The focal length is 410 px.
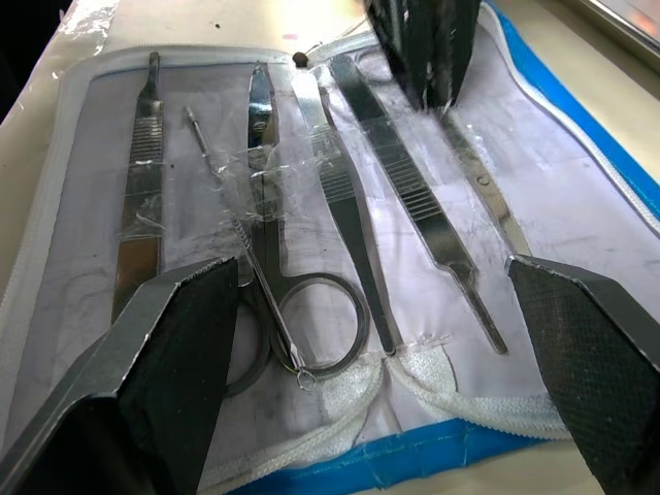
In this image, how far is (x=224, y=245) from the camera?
0.350ft

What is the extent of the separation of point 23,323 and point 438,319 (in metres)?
0.10

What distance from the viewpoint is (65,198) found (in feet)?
0.38

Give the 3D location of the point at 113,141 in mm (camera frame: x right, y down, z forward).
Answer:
(-70, -33, 129)

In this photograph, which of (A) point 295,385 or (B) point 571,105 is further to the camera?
(B) point 571,105

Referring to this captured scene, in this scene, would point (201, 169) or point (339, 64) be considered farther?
point (339, 64)

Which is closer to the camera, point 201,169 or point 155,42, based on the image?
point 201,169

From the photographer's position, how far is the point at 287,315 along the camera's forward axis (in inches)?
3.81

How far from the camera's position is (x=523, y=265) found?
0.10 meters

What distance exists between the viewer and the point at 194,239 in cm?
10.8

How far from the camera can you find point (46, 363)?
0.09 meters

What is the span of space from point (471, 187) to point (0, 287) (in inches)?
4.94

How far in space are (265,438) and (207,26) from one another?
180 millimetres

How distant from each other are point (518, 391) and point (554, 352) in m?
0.01

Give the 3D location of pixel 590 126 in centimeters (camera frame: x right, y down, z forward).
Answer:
(8.2, -3.7, 12.7)

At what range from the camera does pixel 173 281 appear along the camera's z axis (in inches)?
2.80

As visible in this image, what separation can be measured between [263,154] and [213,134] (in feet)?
0.07

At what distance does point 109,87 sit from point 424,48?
0.375 ft

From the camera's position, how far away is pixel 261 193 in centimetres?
11.6

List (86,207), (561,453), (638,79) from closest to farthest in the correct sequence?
(561,453)
(86,207)
(638,79)

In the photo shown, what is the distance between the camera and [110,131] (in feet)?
0.43

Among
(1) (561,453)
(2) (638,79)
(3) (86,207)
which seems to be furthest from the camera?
(2) (638,79)

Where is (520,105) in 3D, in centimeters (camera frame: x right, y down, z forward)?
(6.3, -4.6, 13.4)
